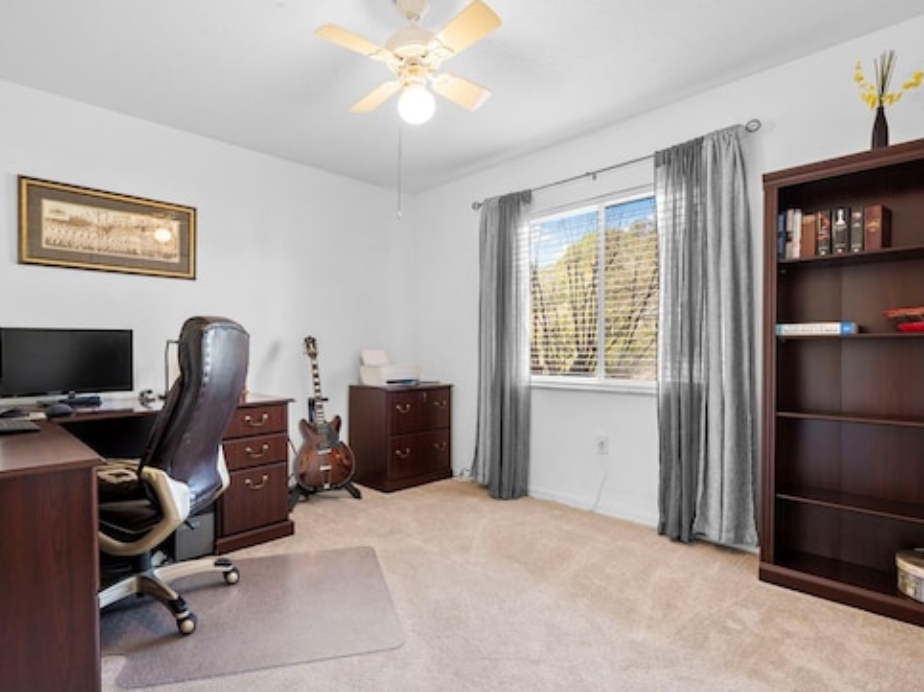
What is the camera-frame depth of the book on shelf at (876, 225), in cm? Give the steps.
Edge pixels: (876, 203), (876, 251)
True span across the line of sight ≈ 20.3 cm
Apparent span = 251 − 203 = 48 px
Focal length ≈ 530 px
Depth = focal length × true span / apparent span = 530 × 20.3 / 48 = 224.1 cm
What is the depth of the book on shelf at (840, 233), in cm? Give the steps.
Edge pixels: (840, 207), (840, 253)
True span across the line of sight ≈ 20.5 cm
Apparent span = 253 − 207 = 46 px
Depth = focal length × true span / apparent span = 530 × 20.5 / 46 = 236.2 cm
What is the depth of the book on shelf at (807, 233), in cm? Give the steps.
Edge pixels: (809, 213), (808, 258)
True span across the line of sight ≈ 20.6 cm
Apparent span = √((809 − 808)² + (258 − 213)²) = 45 px
Depth = focal length × true span / apparent span = 530 × 20.6 / 45 = 242.6 cm
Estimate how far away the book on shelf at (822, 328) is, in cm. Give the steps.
Edge pixels: (775, 329), (859, 328)
True span across the line of sight ≈ 37.6 cm
Apparent span = √((859 − 775)² + (329 − 328)²) = 84 px
Depth = focal length × true span / apparent span = 530 × 37.6 / 84 = 237.2 cm
